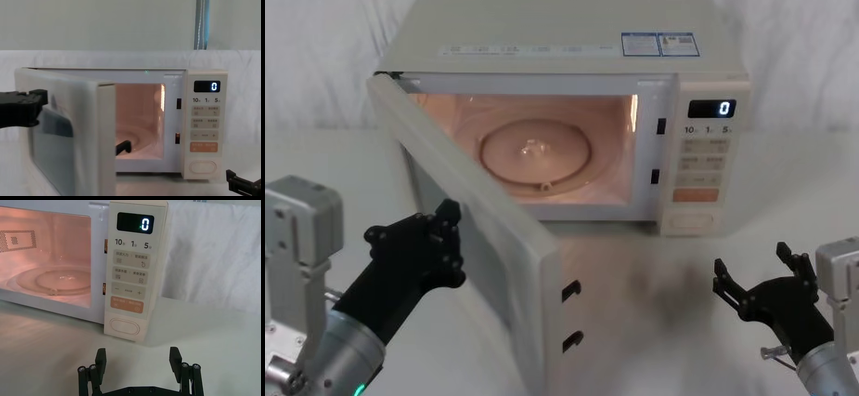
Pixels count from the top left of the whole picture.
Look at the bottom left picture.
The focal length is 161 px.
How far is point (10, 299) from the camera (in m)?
0.395
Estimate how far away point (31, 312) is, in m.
0.382
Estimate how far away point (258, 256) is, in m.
0.516
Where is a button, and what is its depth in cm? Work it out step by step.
Pixel: (124, 325)
Edges: (109, 323), (139, 330)
Span in pixels = sqrt((139 - 109)^2 + (330 - 323)^2) = 31 px
Real span ≈ 5.8 cm
Depth = focal length * real span / span in pixels = 161 * 5.8 / 31 = 30.1 cm
